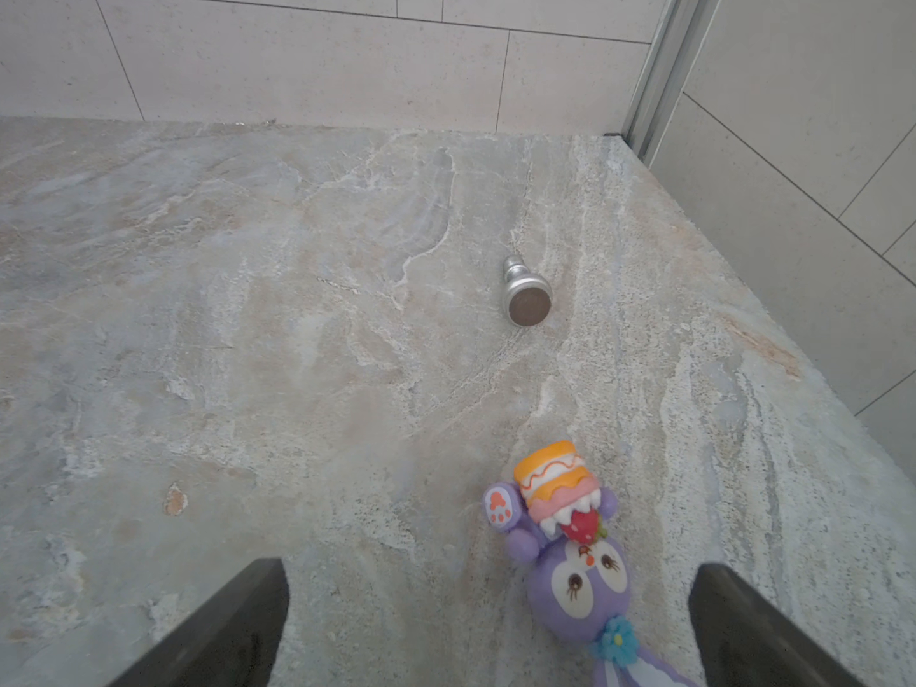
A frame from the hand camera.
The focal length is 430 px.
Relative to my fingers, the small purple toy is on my right.
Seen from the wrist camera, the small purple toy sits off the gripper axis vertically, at 4.5 centimeters down.
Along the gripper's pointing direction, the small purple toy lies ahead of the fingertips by 2.8 centimeters.
